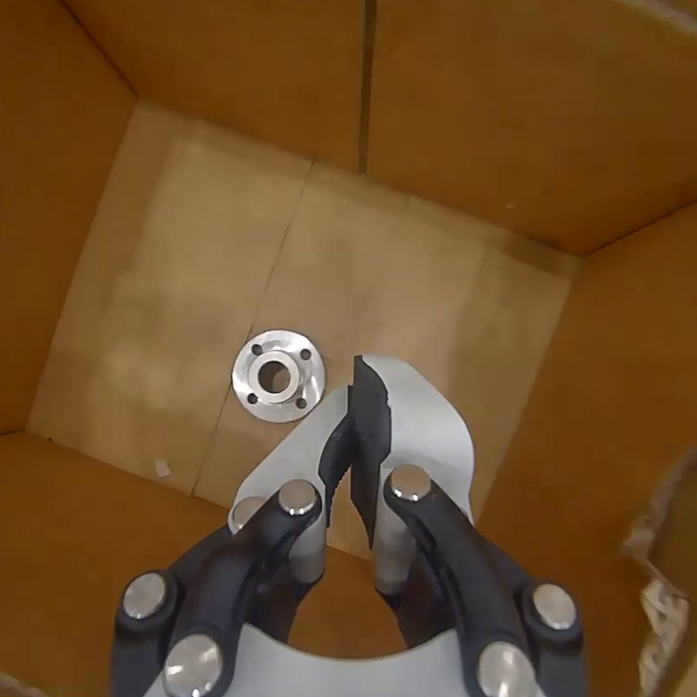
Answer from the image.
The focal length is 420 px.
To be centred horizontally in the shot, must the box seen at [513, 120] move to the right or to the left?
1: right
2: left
2: left
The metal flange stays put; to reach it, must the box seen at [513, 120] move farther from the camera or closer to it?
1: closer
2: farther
2: farther
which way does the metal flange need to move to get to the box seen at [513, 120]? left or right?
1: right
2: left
1: right
